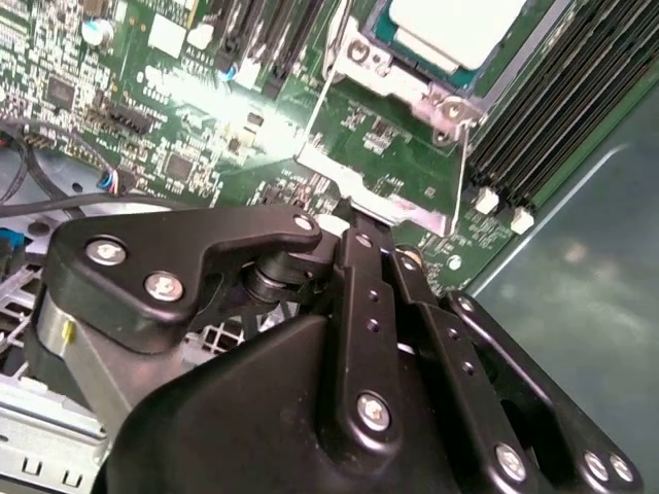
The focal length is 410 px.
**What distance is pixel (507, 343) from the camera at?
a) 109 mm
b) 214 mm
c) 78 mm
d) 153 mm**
a

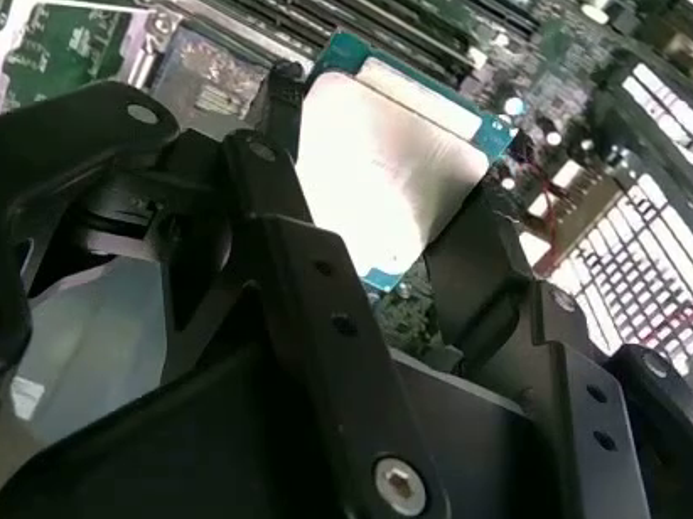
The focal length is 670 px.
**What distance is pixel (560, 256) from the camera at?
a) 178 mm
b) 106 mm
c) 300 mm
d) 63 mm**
c

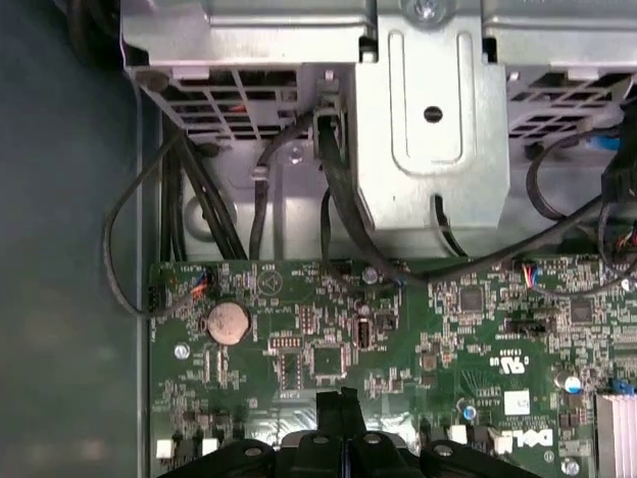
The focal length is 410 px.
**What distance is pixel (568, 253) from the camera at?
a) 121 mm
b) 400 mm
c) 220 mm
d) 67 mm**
c

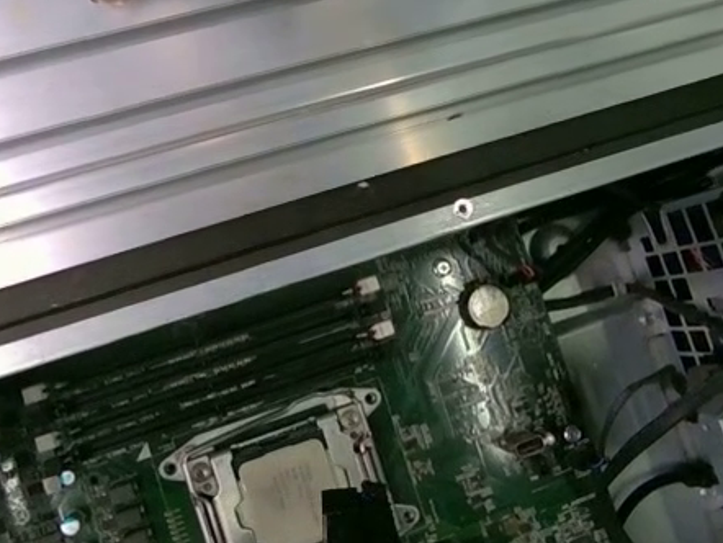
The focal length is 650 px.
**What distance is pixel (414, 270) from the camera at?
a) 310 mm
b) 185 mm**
a

